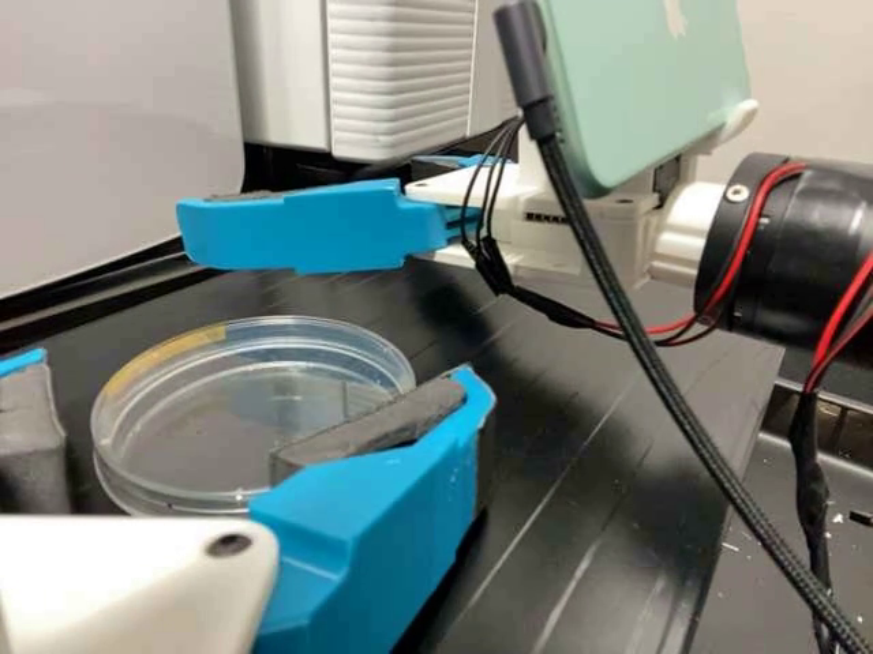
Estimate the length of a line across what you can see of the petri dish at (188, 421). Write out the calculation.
Physical size ≈ 8.7 cm
Edge pixels: (109, 493), (341, 323)
Apparent size = sqrt((341 - 109)^2 + (493 - 323)^2) = 288 px
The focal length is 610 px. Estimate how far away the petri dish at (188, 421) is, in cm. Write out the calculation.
Distance = focal length * physical size / apparent size = 610 * 8.7 / 288 = 18.4 cm
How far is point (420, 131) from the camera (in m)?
0.395
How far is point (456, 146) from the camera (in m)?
0.450
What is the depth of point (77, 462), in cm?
17.6
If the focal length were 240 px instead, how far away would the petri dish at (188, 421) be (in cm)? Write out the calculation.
Distance = focal length * physical size / apparent size = 240 * 8.7 / 288 = 7.2 cm
